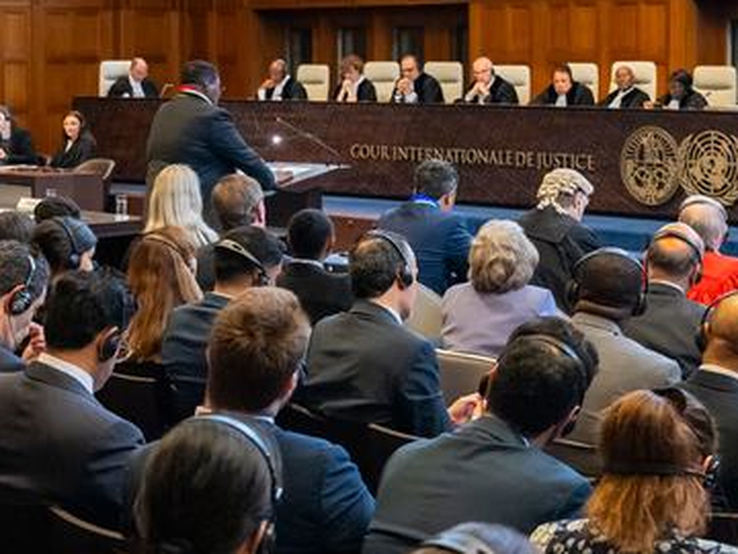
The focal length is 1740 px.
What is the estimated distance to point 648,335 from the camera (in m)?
4.79

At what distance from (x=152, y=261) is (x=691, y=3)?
10470 mm

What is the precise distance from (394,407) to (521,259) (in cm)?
106

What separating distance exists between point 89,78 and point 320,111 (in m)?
6.36

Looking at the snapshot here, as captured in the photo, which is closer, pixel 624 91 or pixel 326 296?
pixel 326 296

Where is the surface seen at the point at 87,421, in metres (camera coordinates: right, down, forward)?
(-0.56, 0.29, 3.63)

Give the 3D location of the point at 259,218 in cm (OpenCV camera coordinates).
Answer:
(-41, -22, 676)

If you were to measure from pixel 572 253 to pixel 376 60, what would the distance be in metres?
11.4

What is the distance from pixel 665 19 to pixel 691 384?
11.6 m

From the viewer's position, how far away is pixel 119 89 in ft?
49.0

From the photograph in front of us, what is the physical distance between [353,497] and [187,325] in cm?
157

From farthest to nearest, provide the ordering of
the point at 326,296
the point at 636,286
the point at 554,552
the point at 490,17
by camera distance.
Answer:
the point at 490,17 → the point at 326,296 → the point at 636,286 → the point at 554,552

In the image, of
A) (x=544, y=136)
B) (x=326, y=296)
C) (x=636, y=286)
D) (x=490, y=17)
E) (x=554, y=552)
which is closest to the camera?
(x=554, y=552)

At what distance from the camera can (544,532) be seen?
274cm

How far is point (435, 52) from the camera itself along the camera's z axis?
1746 centimetres

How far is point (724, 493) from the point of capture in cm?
362

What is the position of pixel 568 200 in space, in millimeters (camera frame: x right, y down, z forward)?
(780, -301, 6777)

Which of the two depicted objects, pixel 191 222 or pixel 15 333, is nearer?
pixel 15 333

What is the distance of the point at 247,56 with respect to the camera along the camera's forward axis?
1877cm

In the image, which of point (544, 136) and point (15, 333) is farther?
point (544, 136)

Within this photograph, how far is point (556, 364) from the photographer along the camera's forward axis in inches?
121

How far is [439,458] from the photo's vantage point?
10.1 ft

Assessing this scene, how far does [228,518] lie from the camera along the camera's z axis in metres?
2.20
